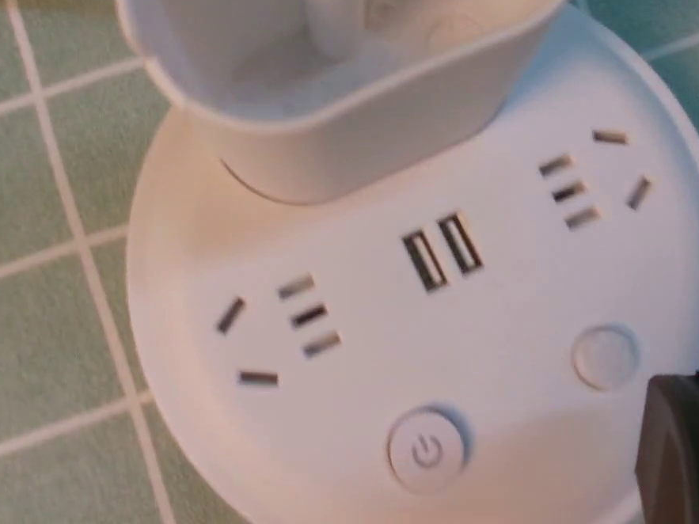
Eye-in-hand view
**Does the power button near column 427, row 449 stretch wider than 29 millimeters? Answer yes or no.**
no

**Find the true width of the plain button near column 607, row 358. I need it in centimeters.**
1.5 centimeters wide.

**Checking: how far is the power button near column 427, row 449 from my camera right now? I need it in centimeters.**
14.6 centimeters or so.

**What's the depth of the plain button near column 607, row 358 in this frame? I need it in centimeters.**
Depth: 15.3 centimeters.

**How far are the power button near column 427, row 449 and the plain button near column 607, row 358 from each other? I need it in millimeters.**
43 millimeters

